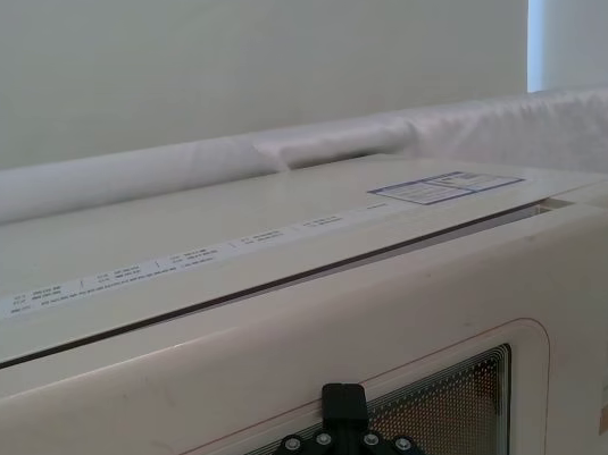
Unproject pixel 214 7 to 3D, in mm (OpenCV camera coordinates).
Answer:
(-104, -256, 528)

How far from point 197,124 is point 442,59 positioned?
41.9 centimetres

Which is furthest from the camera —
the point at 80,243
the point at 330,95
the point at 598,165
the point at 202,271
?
the point at 598,165

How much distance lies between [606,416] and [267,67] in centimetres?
50.1

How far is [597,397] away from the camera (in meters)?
0.275

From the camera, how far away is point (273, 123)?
1.943 feet

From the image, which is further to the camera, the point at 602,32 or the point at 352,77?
the point at 602,32

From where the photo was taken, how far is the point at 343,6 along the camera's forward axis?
612mm

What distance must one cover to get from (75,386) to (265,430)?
0.225 ft

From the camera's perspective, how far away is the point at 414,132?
1.796ft

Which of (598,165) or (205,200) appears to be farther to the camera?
(598,165)

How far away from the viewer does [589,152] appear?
28.59 inches

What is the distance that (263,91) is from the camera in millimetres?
576

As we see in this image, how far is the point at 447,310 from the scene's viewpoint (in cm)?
19.3

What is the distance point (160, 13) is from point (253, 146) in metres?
0.191

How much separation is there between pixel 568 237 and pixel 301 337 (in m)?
0.152

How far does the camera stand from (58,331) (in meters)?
0.170

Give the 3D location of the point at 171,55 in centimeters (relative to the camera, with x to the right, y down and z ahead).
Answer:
(-15.0, -19.5, 51.5)

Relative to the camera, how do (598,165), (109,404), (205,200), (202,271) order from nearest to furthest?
(109,404)
(202,271)
(205,200)
(598,165)

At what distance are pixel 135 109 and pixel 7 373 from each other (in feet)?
1.334

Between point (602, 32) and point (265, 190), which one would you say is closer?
point (265, 190)

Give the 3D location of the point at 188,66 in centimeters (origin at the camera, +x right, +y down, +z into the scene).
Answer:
(-13.3, -18.6, 52.6)

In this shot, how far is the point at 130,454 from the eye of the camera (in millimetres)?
155
